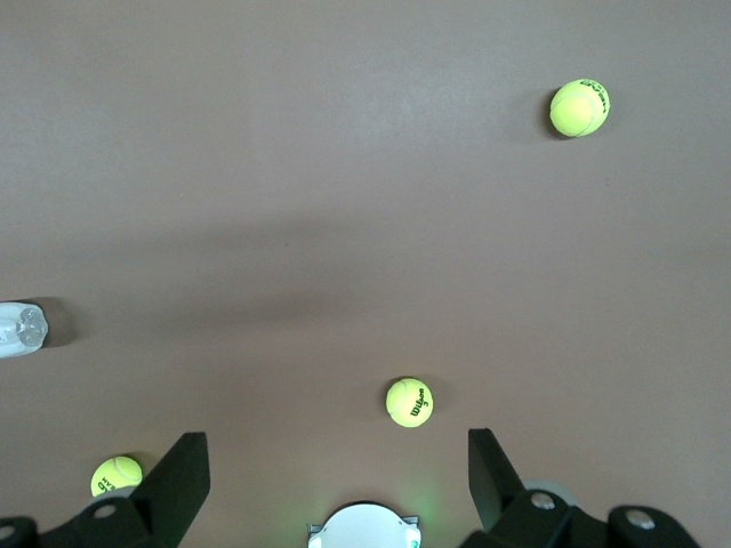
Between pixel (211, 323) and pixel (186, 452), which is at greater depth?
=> pixel (211, 323)
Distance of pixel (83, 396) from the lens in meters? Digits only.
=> 0.673
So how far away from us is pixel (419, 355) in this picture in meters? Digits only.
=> 0.664
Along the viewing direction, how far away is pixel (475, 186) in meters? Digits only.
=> 0.596
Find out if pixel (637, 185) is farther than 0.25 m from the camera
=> yes
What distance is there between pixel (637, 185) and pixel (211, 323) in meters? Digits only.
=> 0.629
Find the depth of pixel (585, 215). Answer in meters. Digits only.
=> 0.610
